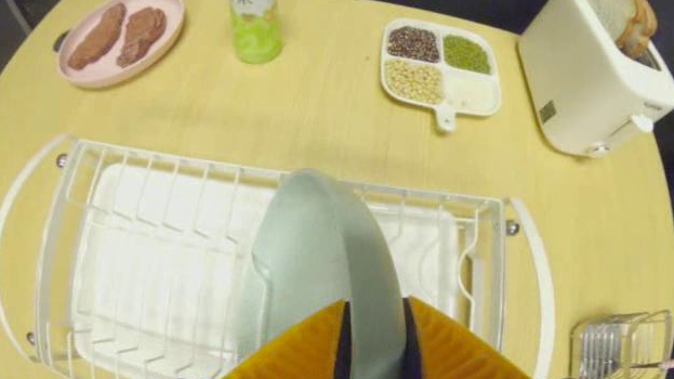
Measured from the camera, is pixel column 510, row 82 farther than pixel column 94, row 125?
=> Yes.
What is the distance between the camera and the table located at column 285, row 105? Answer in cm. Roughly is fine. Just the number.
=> 40
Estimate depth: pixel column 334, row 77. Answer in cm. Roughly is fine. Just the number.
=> 43
